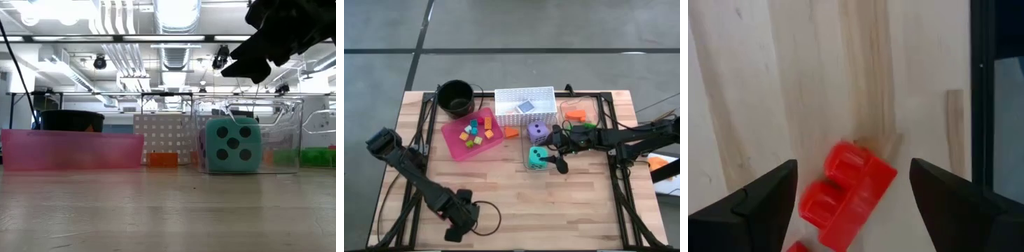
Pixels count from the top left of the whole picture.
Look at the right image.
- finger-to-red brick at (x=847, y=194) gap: 0.04 meters
